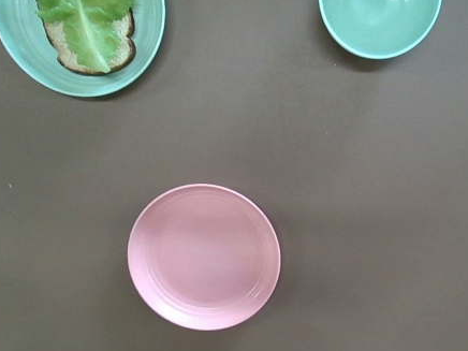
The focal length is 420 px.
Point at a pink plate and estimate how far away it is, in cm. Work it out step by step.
Location: (203, 246)
Edges: (128, 257), (279, 257)
Size in pixels = 279 − 128 = 151 px
Actual size ≈ 19.7 cm
Depth = focal length × actual size ÷ size in pixels = 420 × 19.7 ÷ 151 = 54.8 cm
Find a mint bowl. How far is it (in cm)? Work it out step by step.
Location: (379, 8)
Edges: (320, 10), (439, 10)
Size in pixels = 439 − 320 = 119 px
Actual size ≈ 13.2 cm
Depth = focal length × actual size ÷ size in pixels = 420 × 13.2 ÷ 119 = 46.6 cm
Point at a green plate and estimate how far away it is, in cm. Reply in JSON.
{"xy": [19, 27], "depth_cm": 48.6}
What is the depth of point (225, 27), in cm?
50.0
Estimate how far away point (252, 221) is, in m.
0.546
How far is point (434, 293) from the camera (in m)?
0.575
